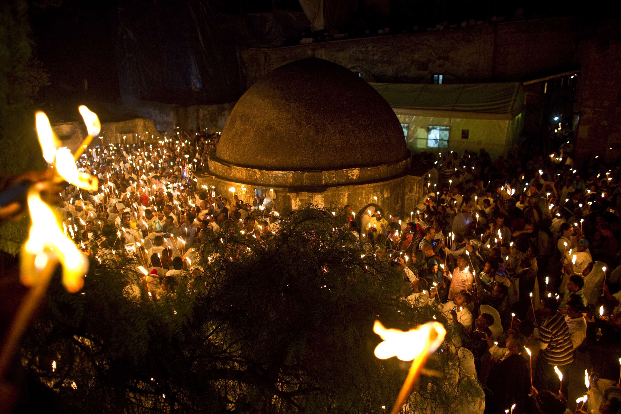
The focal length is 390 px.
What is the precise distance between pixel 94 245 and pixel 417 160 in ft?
37.2

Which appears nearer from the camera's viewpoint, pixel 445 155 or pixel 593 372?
pixel 593 372

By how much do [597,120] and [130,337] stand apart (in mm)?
16949

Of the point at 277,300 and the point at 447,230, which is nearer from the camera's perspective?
the point at 277,300

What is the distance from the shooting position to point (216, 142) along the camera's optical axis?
1623 centimetres

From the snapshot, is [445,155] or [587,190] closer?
[587,190]

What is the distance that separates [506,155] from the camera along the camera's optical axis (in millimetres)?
15859

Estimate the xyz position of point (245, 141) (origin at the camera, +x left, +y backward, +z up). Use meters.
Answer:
(1.75, -10.43, 1.75)

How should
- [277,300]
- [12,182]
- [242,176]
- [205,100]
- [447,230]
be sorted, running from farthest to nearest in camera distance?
[205,100] → [242,176] → [447,230] → [277,300] → [12,182]

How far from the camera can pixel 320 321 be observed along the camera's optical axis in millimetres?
2482

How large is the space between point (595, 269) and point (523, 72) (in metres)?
15.0

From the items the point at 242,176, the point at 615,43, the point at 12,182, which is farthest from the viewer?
the point at 615,43

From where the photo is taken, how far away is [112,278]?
2.28 meters

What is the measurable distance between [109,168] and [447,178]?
11.0m

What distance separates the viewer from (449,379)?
2.65 meters

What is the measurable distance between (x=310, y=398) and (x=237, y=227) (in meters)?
1.53

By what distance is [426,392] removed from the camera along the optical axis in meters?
2.60

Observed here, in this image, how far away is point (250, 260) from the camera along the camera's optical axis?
2797 millimetres

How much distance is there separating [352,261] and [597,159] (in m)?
13.8

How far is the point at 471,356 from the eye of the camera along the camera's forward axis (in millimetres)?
3857

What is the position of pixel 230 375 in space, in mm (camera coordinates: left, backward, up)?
(501, -2443, -1058)

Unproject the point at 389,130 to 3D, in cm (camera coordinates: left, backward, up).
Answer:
(-217, -1075, 212)

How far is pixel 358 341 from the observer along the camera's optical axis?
2512mm
